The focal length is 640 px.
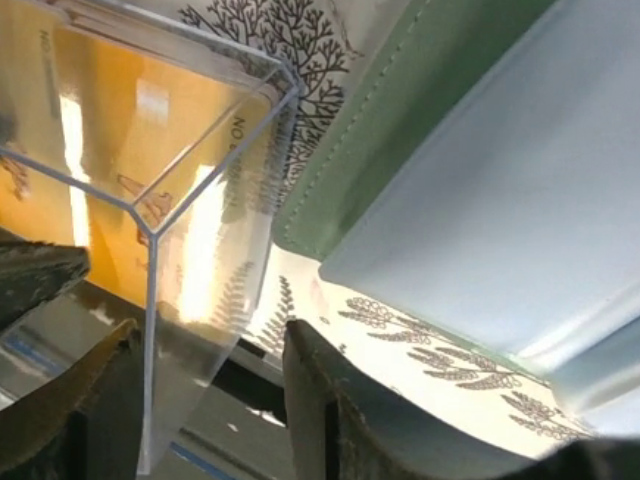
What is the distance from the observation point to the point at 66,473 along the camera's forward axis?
0.069 meters

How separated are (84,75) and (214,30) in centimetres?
3.5

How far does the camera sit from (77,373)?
10.2 centimetres

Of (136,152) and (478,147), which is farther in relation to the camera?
(136,152)

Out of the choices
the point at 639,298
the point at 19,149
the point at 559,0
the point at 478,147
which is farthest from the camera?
the point at 19,149

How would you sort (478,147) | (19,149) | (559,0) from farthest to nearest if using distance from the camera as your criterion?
(19,149) > (478,147) > (559,0)

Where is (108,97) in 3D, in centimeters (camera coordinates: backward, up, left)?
(-15.2, 3.5, 5.3)

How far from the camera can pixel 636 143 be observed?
0.111 metres

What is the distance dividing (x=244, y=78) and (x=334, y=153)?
1.23 inches

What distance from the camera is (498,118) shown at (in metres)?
0.109

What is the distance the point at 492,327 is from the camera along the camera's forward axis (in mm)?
151

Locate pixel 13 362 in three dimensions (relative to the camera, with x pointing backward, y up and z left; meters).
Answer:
(-0.294, -0.061, 0.151)

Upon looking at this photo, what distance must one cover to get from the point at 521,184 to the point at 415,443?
5.9 cm

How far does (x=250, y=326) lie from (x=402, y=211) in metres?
0.095

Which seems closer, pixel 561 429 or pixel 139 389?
pixel 139 389

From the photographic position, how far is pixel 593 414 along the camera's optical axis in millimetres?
153

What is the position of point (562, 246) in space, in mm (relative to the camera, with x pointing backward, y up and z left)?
(-130, -1, -46)

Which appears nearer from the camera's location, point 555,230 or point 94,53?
point 555,230

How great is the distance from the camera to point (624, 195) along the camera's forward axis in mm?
119

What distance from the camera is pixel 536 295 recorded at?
0.464ft

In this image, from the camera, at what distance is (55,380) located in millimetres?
97

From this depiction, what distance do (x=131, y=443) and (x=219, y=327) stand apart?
7.2 centimetres
